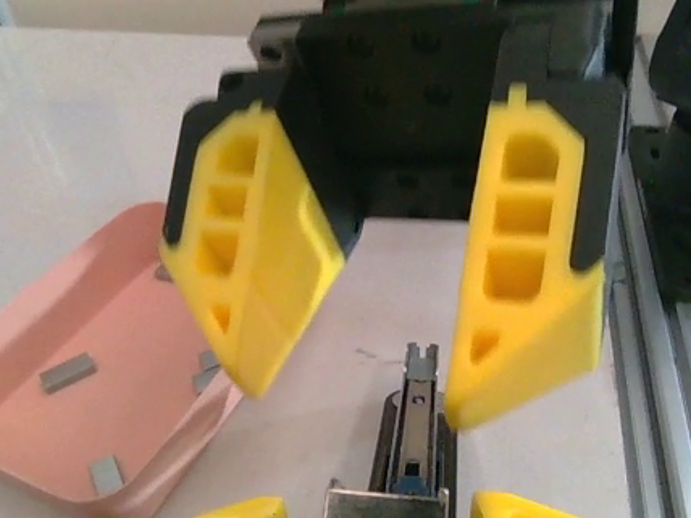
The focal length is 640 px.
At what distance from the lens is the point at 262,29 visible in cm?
17.2

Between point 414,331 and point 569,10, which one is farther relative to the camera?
point 414,331

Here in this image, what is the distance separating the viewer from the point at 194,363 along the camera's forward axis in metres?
0.353

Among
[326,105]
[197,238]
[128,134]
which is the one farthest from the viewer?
[128,134]

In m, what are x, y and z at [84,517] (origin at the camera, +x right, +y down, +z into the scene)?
(-0.111, 0.110, 0.266)

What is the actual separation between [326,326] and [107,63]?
45.3 cm

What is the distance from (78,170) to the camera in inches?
20.35

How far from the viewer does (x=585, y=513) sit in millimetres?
277

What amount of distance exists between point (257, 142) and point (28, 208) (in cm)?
39.6

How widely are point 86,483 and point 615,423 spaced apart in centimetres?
26.2

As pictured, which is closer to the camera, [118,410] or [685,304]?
[118,410]

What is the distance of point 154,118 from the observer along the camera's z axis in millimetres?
578

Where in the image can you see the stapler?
[412, 431]

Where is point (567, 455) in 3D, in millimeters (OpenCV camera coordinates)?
(108, 96, 300)

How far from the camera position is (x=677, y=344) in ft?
1.157

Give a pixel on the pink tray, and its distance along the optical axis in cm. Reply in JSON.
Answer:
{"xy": [5, 391], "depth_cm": 33.8}

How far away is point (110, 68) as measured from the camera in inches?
26.10

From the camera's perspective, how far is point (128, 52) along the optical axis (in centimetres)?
69.3

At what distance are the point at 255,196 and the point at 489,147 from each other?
0.172ft
